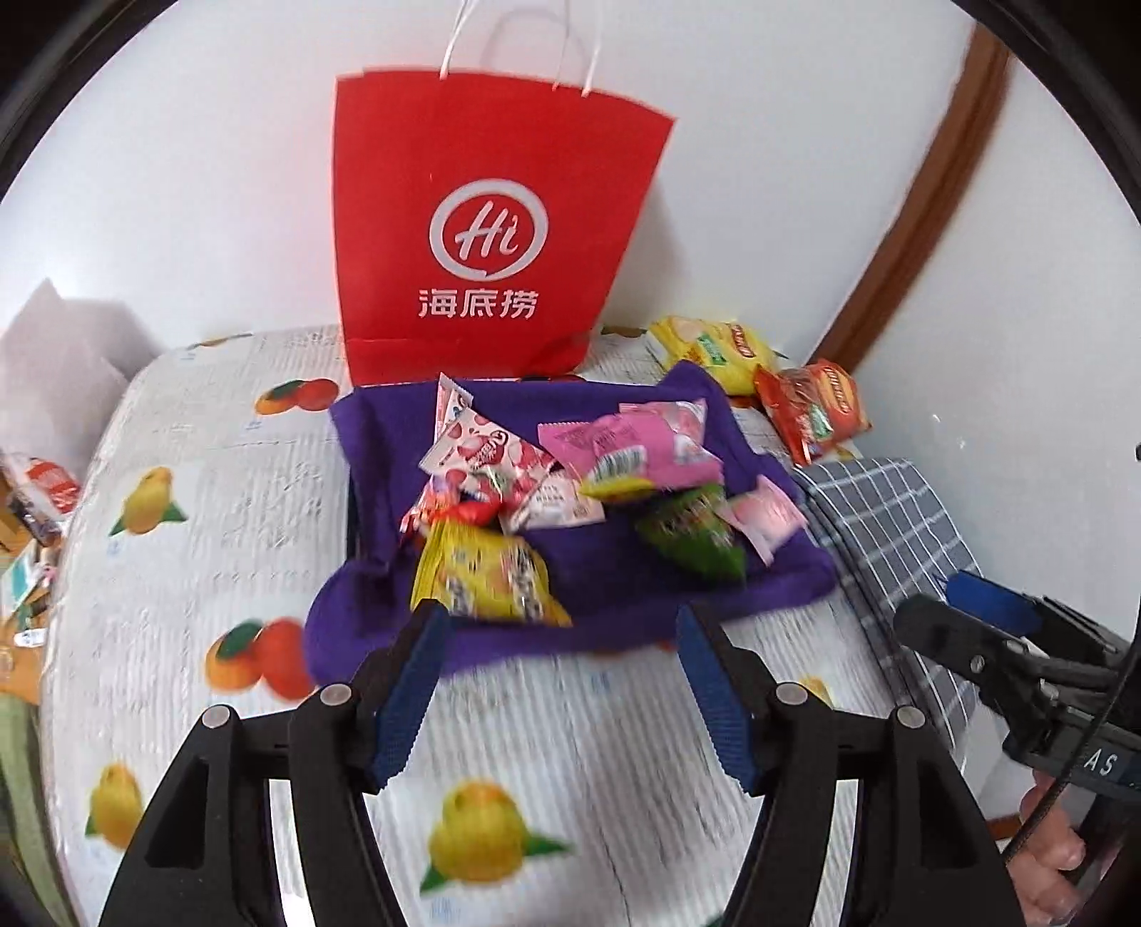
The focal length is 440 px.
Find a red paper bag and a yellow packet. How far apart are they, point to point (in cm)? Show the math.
Red paper bag: at (489, 197), depth: about 24.4 cm
Yellow packet: at (481, 574), depth: about 22.5 cm
Gap in the image plane: about 24.3 cm
Depth gap = 24.4 - 22.5 = 1.9 cm
Distance = sqrt(gap in the image plane^2 + depth gap^2) = sqrt(24.3^2 + 1.9^2) = 24.4 cm
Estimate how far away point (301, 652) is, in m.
0.215
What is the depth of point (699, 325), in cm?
45.0
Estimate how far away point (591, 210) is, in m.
0.270
